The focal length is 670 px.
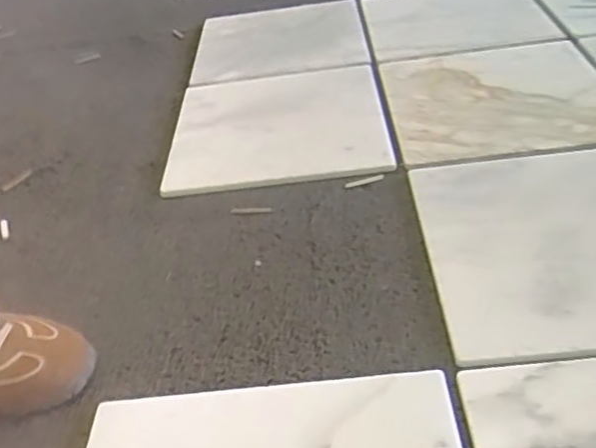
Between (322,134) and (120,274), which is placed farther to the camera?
(322,134)

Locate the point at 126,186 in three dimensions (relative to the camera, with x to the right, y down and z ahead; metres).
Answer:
(-0.226, -0.049, 0.878)

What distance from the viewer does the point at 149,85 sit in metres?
1.085

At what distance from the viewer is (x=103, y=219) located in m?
0.825

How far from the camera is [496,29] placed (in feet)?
3.685

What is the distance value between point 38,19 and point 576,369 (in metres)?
1.230

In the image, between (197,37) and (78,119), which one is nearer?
(78,119)

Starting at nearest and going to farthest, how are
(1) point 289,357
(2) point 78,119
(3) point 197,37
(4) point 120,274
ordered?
(1) point 289,357
(4) point 120,274
(2) point 78,119
(3) point 197,37

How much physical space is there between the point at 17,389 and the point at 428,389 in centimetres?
36.4

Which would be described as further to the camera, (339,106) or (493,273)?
(339,106)

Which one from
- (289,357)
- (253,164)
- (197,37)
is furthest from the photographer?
(197,37)

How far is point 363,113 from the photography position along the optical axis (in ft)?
2.907

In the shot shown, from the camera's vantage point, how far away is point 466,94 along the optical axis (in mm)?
959

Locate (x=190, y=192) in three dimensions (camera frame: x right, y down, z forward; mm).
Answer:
(-136, -40, 843)

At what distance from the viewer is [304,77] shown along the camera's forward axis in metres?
1.052

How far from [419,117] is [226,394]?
49.8 cm

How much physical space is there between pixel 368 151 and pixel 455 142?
0.382ft

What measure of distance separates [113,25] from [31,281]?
71.7 cm

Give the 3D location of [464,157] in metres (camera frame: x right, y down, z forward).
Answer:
(0.209, -0.083, 0.840)

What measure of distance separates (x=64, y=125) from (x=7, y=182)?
13.6 centimetres

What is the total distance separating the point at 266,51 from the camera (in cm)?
112.5

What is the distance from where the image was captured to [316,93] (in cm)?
100.5

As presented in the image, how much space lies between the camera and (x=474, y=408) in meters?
0.547
